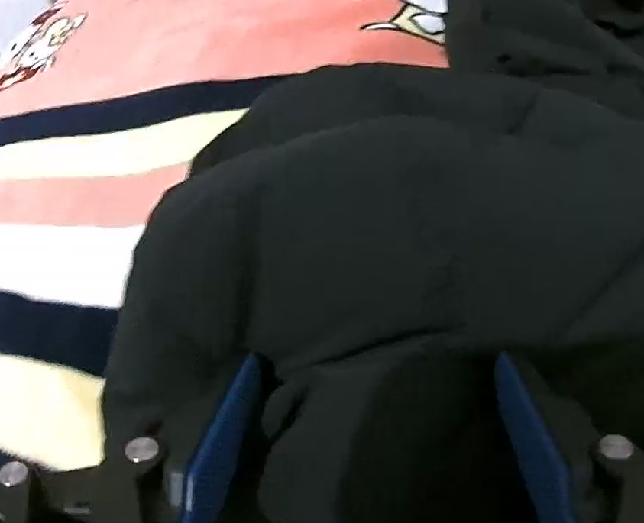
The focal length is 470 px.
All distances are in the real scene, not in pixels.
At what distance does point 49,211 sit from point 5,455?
0.142m

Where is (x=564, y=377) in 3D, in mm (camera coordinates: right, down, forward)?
(64, 32, 111)

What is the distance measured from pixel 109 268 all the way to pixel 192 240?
0.112m

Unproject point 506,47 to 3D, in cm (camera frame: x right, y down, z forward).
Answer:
(9.6, -11.4, 21.8)

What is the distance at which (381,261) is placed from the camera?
12.2 cm

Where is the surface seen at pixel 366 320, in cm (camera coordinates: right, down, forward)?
(1.1, 1.5, 12.0)

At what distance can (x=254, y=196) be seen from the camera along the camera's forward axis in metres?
0.127

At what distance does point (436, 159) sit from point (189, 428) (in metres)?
0.096

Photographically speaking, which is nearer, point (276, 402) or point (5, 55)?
point (276, 402)

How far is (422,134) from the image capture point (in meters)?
0.132

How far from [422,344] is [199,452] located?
6.4 cm

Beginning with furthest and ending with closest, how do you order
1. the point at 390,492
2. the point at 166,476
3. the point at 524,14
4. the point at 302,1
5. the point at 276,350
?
the point at 302,1, the point at 524,14, the point at 276,350, the point at 390,492, the point at 166,476

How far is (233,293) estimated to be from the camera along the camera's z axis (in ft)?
0.406

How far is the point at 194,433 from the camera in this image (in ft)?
0.276

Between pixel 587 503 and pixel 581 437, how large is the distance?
16mm

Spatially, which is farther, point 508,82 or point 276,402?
point 508,82

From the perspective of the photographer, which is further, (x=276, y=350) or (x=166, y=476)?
(x=276, y=350)

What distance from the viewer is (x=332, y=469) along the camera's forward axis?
10.6 centimetres

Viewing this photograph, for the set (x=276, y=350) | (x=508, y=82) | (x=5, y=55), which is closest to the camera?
(x=276, y=350)

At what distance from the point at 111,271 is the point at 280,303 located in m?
0.128

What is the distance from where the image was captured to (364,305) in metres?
0.121

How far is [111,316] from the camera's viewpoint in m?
0.197

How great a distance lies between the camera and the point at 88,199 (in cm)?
24.4
